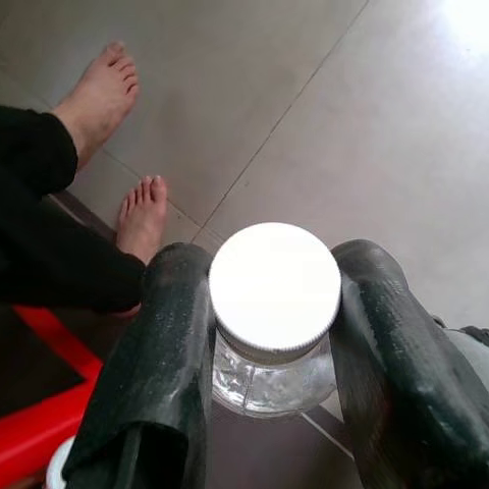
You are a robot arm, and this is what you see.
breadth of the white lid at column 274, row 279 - 2.6 cm
